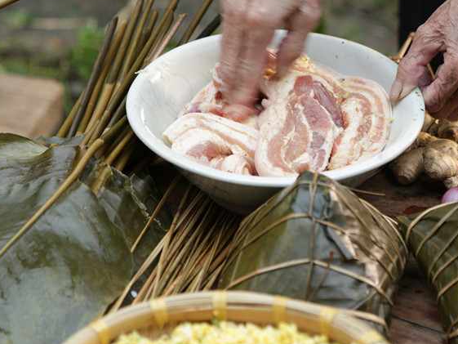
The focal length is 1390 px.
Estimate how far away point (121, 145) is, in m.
1.336
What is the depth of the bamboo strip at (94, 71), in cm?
142.0
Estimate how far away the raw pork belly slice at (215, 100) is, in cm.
134.4
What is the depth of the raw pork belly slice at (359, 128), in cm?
132.8
